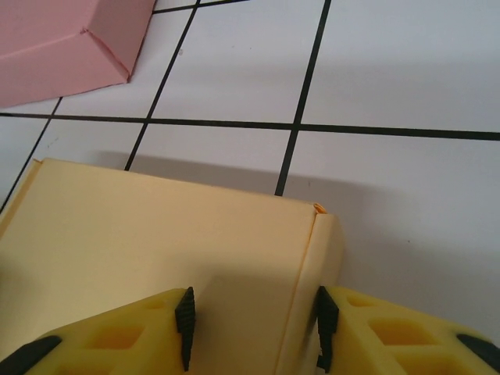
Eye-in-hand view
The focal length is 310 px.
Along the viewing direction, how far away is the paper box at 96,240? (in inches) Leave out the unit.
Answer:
5
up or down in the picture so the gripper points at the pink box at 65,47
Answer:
up
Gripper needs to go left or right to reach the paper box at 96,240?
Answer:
left
